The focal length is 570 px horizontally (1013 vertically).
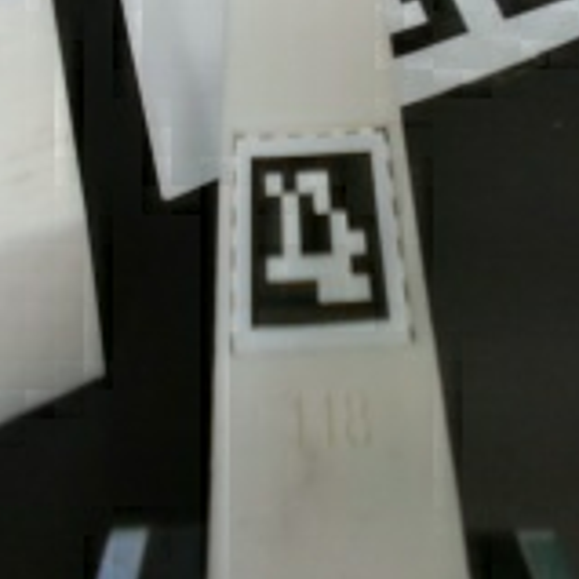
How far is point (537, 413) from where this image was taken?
0.132m

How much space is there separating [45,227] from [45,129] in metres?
0.012

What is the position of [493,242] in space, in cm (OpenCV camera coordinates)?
(5.2, -0.7, 14.7)

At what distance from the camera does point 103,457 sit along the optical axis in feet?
0.382

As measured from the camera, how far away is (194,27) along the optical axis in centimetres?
15.9

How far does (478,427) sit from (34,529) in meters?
0.093

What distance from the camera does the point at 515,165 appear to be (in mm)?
157

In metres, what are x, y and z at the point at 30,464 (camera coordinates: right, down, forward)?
(-0.051, 0.019, 0.114)

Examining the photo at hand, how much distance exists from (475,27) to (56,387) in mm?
131

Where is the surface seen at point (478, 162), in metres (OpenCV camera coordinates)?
(0.052, -0.020, 0.156)

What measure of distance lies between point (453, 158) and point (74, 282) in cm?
9.9

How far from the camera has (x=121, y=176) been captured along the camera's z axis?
140 millimetres

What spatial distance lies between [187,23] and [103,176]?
3.7 centimetres

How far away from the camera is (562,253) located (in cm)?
14.9

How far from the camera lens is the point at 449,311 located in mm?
138

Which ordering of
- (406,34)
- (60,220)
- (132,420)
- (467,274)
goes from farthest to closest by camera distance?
(406,34) > (467,274) > (132,420) > (60,220)

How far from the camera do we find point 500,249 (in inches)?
5.77

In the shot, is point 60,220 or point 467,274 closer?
point 60,220

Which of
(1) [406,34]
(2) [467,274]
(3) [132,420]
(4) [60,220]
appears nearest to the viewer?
(4) [60,220]

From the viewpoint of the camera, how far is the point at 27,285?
0.100 meters

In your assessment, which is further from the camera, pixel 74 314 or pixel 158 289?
pixel 158 289

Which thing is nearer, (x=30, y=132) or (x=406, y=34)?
(x=30, y=132)
